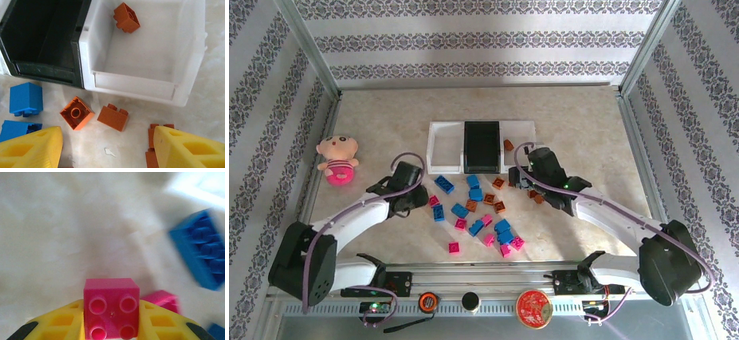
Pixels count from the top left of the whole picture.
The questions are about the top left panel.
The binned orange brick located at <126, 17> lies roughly 16.8 centimetres from the fingertips.
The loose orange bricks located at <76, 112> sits 11.8 centimetres from the gripper's fingertips.
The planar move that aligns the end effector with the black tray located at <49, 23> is 10.5 centimetres left and 3.8 centimetres up.
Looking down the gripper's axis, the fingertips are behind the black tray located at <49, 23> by 22.3 centimetres.
